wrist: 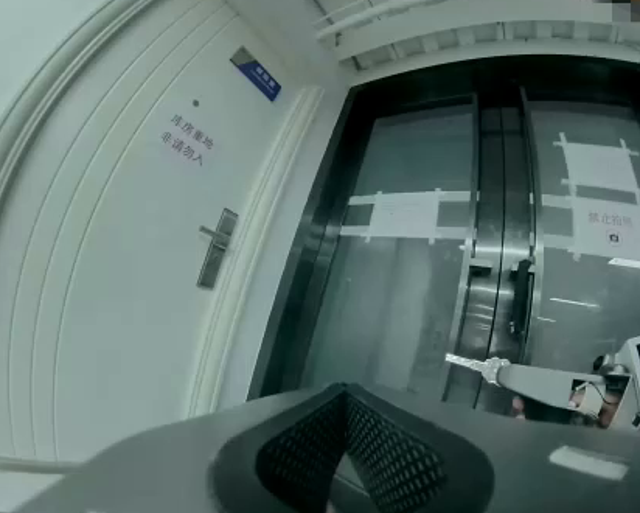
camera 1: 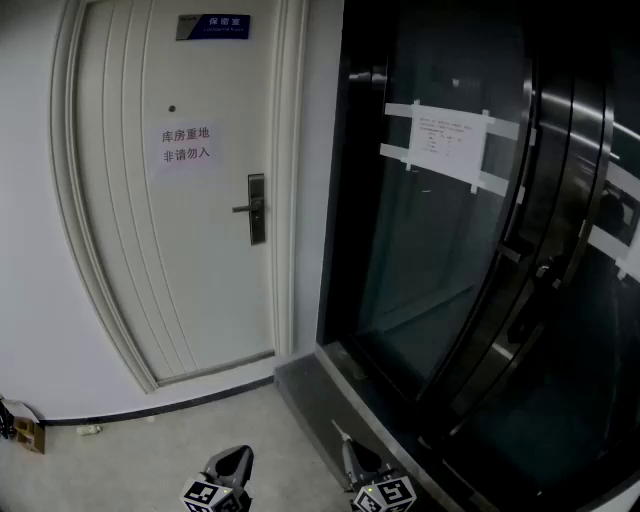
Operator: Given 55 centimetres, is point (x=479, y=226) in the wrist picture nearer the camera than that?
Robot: No.
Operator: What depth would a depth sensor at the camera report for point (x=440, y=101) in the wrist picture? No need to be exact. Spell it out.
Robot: One hundred thirteen centimetres.
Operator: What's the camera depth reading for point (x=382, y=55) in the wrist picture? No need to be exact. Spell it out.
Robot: One hundred thirty-six centimetres.
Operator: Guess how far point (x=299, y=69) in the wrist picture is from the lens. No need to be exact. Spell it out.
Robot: One hundred eleven centimetres.
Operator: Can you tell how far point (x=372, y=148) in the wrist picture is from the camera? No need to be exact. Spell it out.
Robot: One hundred thirty-two centimetres.
